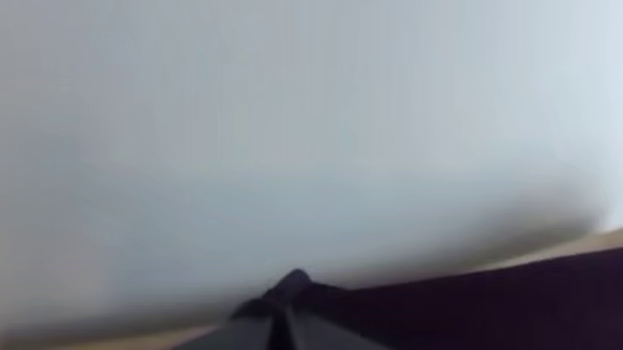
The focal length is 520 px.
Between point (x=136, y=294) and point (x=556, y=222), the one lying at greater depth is point (x=556, y=222).
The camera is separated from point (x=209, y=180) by 64.1cm.
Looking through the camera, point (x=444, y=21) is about 61.4cm away.
